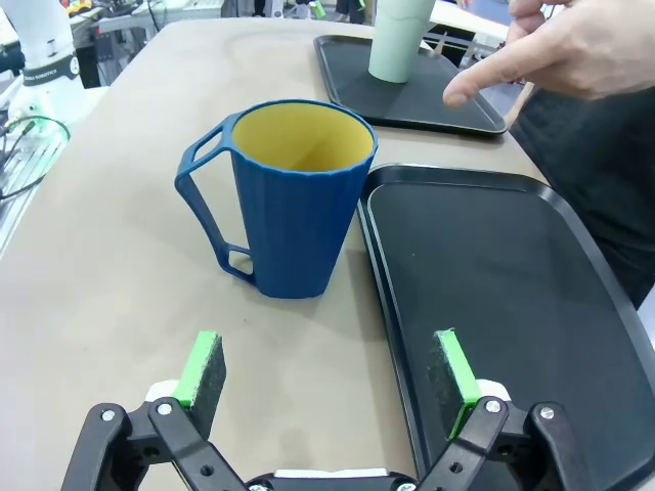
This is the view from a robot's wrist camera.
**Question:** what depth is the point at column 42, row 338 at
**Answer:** 20.7cm

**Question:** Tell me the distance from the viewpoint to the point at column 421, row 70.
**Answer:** 60.4cm

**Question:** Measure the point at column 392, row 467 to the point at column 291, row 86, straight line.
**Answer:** 48.0cm

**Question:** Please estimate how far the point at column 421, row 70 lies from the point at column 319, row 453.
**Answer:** 63.4cm

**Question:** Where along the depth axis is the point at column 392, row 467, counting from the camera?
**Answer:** 18.9cm

